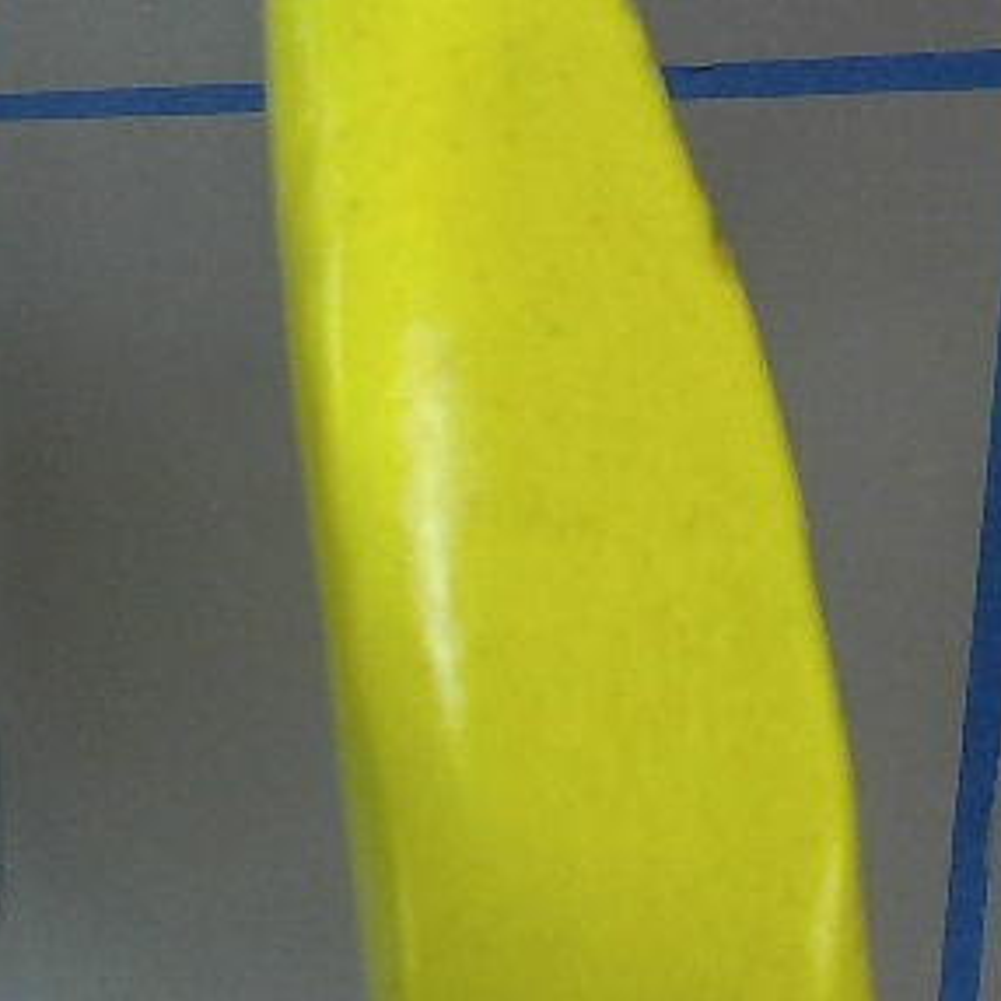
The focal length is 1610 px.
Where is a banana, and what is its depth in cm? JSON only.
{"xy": [582, 673], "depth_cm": 11.1}
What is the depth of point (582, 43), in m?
0.129
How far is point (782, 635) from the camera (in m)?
0.117
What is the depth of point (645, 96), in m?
0.131
